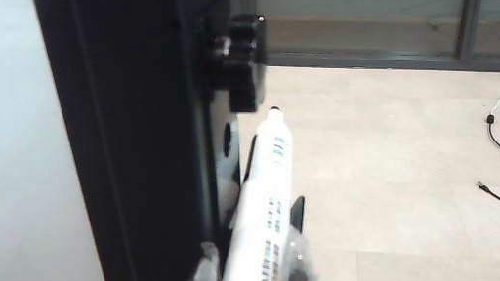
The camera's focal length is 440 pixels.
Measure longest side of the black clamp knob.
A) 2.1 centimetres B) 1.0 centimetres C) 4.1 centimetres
A)
